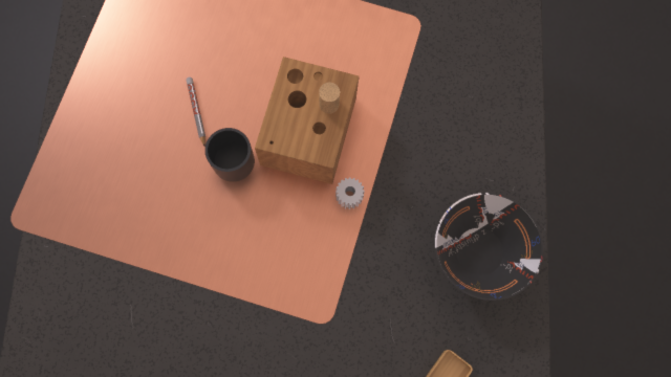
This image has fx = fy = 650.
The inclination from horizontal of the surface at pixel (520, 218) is 60 deg.
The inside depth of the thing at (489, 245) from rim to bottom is 0.045 m.
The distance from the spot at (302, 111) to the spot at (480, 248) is 0.265 m.
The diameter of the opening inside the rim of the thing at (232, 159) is 0.047 m.
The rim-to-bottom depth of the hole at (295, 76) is 0.010 m.
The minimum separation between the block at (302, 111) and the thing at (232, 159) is 0.007 m.
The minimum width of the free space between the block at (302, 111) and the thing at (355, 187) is 0.008 m.
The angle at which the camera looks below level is 76 deg.
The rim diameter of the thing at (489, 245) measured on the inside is 0.117 m.
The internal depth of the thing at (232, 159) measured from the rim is 0.046 m.
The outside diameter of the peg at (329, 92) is 0.023 m.
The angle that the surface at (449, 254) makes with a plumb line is 38 deg.
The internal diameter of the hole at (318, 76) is 0.011 m.
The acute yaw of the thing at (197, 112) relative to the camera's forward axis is 19 deg.
